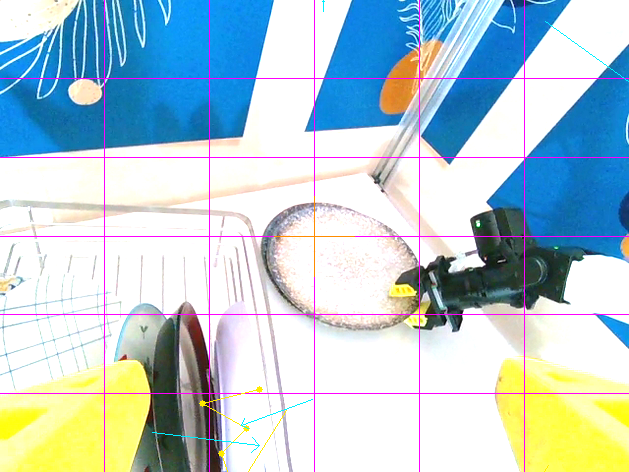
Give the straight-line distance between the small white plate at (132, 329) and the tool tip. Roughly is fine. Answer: 290 millimetres.
